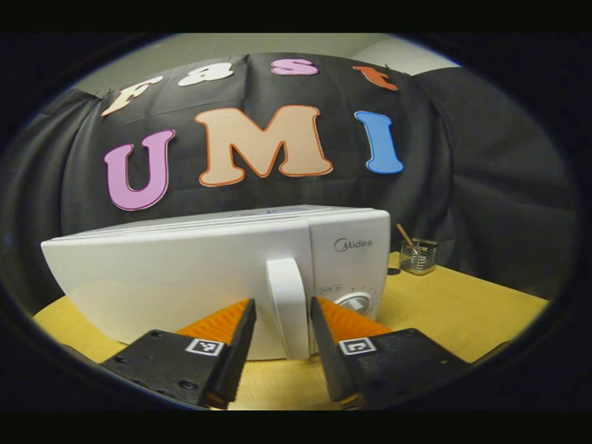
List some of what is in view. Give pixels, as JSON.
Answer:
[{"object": "small wire holder", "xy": [419, 255]}, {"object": "wooden table", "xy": [460, 308]}, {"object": "round dial", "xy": [356, 303]}]

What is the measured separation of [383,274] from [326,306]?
87 mm

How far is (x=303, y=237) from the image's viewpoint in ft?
0.506

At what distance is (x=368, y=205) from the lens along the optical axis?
0.595 meters

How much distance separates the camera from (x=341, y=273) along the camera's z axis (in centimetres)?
16.9

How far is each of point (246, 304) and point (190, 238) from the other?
7.1 cm

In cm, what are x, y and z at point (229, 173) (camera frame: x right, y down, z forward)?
(-17.4, -14.7, 48.8)

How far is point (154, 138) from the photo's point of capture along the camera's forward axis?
1.393 ft

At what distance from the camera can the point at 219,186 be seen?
49.1cm

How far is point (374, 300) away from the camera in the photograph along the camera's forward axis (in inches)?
7.27

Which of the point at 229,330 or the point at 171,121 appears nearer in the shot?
the point at 229,330

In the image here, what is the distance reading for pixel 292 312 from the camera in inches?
5.06

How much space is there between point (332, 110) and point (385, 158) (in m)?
0.248

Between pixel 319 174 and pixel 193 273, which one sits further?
pixel 319 174

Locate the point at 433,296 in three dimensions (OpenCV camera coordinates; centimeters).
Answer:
(29.0, 17.3, 31.0)

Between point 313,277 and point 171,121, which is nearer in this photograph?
point 313,277

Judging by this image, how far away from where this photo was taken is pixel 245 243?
14.3 centimetres

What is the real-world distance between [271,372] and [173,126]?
2.220 ft
